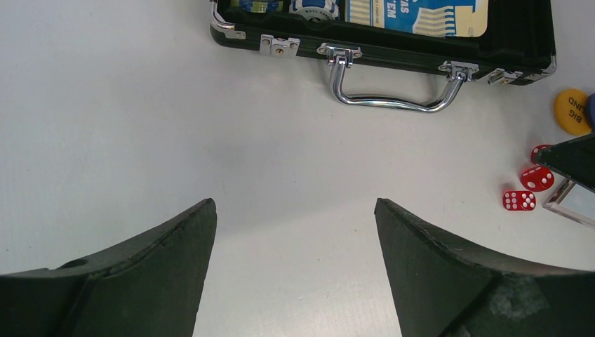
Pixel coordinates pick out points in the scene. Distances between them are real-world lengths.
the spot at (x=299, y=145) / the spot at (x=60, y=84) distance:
17.8 cm
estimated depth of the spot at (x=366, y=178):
24.9 cm
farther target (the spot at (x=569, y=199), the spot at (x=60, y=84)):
the spot at (x=569, y=199)
